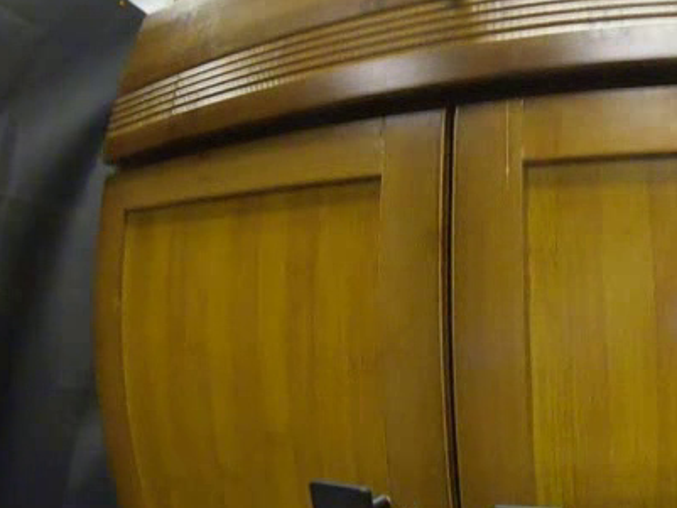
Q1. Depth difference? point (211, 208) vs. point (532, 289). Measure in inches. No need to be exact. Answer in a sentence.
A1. The depth offset of point (211, 208) relative to point (532, 289) is 4 in.

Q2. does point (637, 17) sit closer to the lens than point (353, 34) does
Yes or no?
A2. Yes

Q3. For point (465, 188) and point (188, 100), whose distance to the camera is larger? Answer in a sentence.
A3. Out of point (465, 188) and point (188, 100), the one further from the camera is point (188, 100).

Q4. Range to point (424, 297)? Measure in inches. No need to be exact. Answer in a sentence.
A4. Point (424, 297) sits 10 in from the camera.

